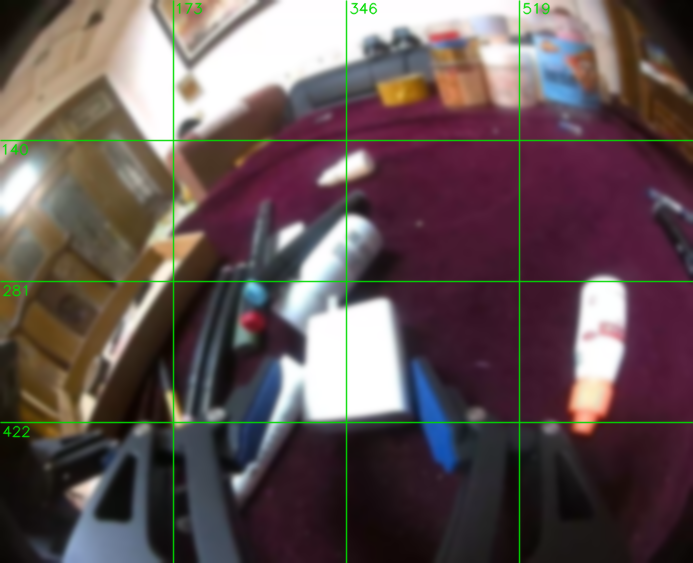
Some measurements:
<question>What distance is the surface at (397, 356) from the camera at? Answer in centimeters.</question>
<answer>10.6 cm.</answer>
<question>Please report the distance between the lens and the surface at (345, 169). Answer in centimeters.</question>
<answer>25.6 cm.</answer>
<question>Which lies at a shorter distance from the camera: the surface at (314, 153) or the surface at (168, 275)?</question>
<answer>The surface at (168, 275).</answer>
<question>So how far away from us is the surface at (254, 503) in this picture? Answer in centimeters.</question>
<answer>10.3 cm.</answer>
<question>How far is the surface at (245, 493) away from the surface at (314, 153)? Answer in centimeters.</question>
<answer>43.0 cm.</answer>
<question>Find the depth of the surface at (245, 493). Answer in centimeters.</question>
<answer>10.5 cm.</answer>
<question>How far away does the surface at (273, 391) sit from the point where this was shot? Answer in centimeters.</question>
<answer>10.1 cm.</answer>
